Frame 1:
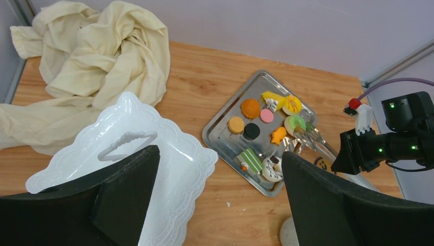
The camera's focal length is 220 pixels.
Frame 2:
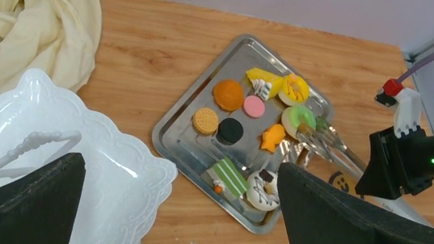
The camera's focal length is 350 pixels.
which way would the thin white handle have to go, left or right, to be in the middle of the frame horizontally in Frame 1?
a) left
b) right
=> b
